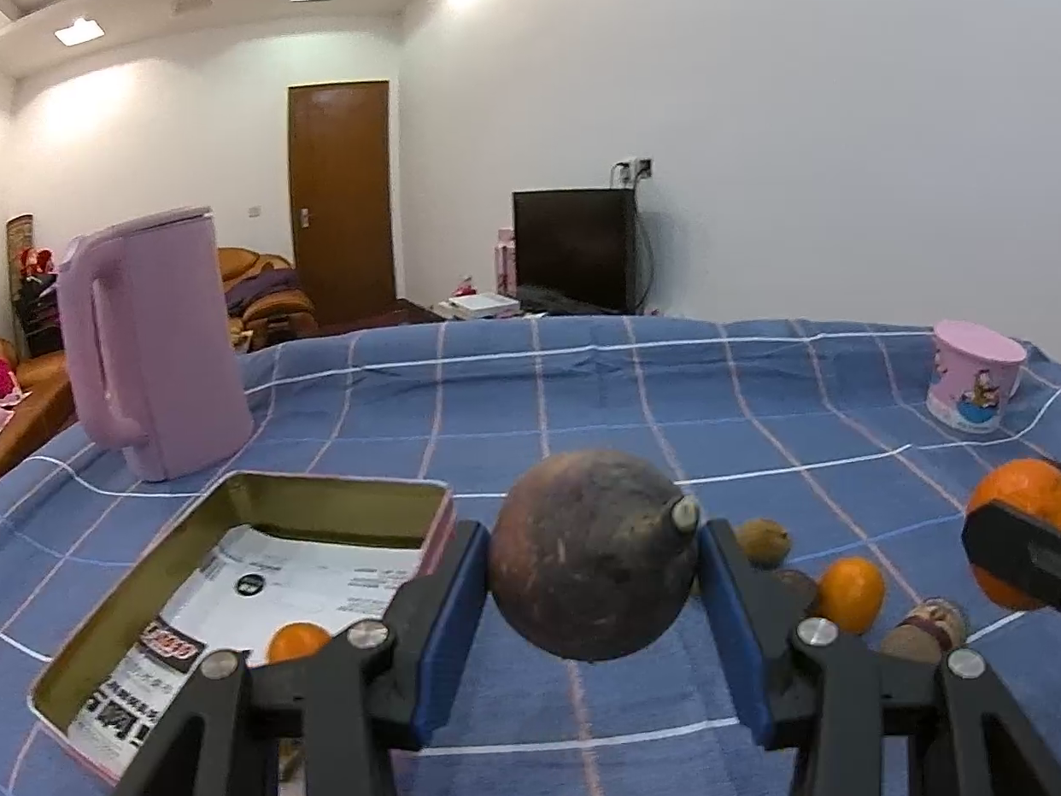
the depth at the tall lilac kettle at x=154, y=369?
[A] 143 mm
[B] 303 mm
[B] 303 mm
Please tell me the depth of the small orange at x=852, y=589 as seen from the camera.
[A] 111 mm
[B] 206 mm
[B] 206 mm
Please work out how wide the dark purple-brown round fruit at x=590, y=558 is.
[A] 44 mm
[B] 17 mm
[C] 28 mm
[A] 44 mm
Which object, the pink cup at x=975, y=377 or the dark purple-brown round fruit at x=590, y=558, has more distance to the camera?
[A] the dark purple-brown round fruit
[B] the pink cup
[B] the pink cup
